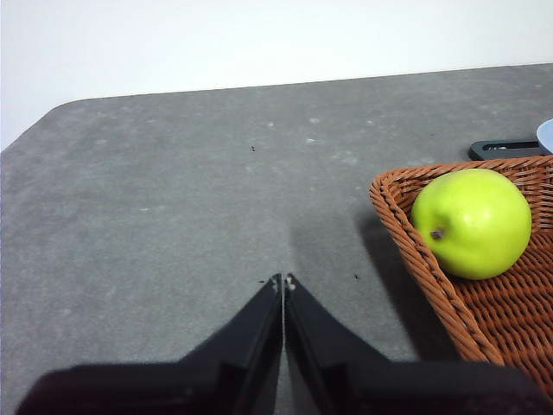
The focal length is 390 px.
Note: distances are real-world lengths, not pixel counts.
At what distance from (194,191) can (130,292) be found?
147mm

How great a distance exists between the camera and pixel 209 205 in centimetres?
39.2

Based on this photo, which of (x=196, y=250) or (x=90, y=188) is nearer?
(x=196, y=250)

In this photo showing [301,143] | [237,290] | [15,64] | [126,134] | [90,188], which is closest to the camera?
[237,290]

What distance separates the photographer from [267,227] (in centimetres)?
35.7

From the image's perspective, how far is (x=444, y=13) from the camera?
0.680 m

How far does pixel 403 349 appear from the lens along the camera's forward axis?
0.800 ft

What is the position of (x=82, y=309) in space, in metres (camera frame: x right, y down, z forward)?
(-0.144, 0.073, 0.284)

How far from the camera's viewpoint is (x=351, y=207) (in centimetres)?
37.9

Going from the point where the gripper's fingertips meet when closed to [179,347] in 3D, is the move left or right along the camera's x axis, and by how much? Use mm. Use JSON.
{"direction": "left", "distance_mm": 66}

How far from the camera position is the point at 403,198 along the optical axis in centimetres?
30.3

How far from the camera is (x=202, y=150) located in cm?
49.9

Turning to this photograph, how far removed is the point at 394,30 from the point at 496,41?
19.7 centimetres

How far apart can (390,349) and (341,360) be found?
0.185m

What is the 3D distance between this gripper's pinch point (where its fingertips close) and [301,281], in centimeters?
16.7

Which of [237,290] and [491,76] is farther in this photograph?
[491,76]

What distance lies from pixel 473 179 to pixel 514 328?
0.094m

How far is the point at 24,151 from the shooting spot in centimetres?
52.0

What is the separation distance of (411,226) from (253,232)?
0.499 ft

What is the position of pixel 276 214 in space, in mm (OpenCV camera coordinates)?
(-7, 7, 374)

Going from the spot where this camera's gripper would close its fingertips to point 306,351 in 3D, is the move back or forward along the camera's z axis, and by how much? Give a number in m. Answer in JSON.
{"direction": "back", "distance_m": 0.047}

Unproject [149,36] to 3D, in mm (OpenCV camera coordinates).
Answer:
(-221, -283, 652)

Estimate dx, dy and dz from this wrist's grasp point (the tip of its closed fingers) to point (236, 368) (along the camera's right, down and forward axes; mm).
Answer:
(-8, 0, -68)

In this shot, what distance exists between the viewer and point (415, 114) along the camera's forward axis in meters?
0.572

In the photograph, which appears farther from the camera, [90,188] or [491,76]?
[491,76]

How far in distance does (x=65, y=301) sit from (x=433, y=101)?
0.561 metres

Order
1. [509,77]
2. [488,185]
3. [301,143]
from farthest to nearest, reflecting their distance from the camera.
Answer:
[509,77], [301,143], [488,185]
